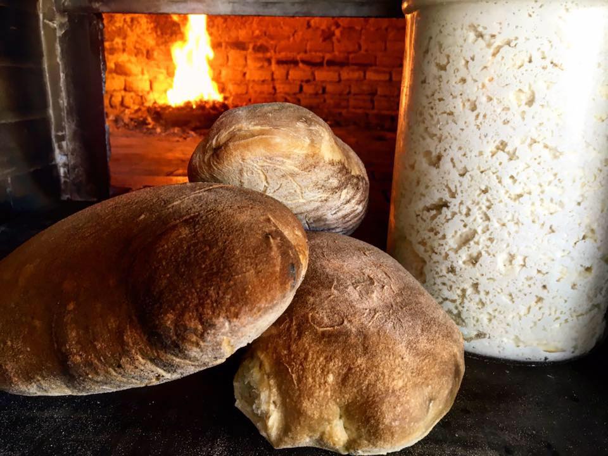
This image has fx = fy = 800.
<question>Quick one: depth of the loaf of bread @ (287, 163)?
[A] 1.495 meters [B] 0.631 meters [C] 0.971 meters [D] 2.301 meters</question>
<answer>[C]</answer>
